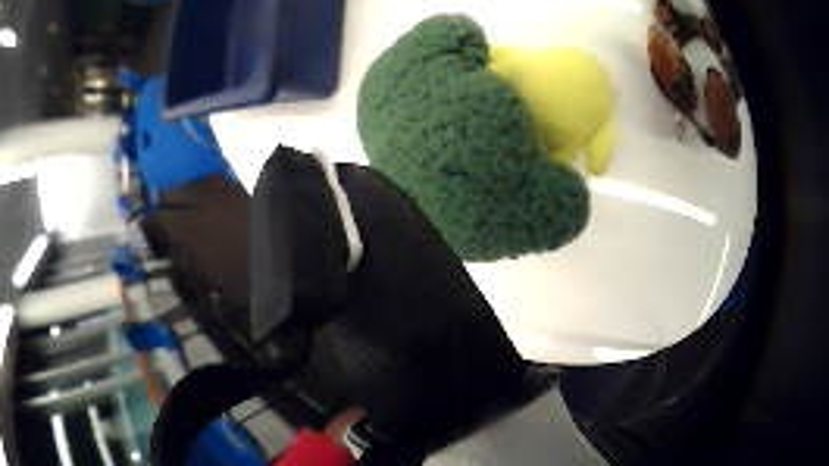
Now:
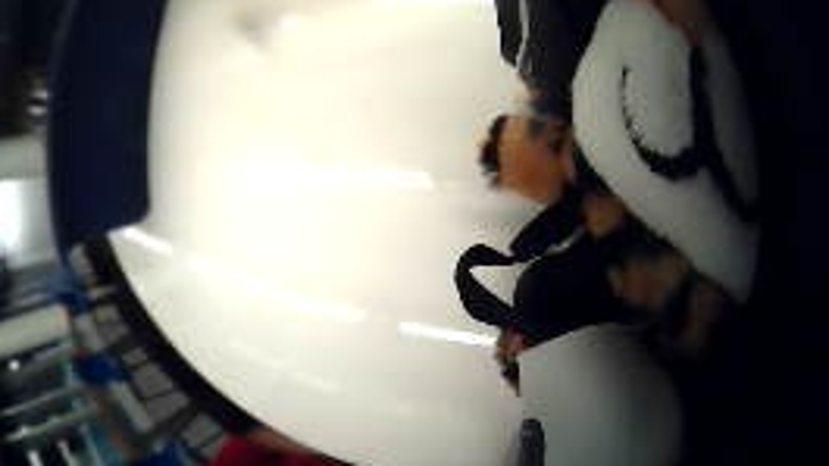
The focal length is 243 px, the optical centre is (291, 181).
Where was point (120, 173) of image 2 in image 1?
[324, 38]
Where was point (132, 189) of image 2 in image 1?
[331, 59]
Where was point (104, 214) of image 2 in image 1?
[308, 73]
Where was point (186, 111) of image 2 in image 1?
out of view
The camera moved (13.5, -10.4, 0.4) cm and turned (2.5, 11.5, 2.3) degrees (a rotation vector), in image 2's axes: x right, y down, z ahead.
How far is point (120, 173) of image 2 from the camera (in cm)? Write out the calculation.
In image 1: (324, 38)
Lens distortion: too large to triangulate
Depth by eye: about 18.4 cm
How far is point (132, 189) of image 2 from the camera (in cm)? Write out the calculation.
In image 1: (331, 59)
Lens distortion: too large to triangulate
Depth by eye: about 19.6 cm
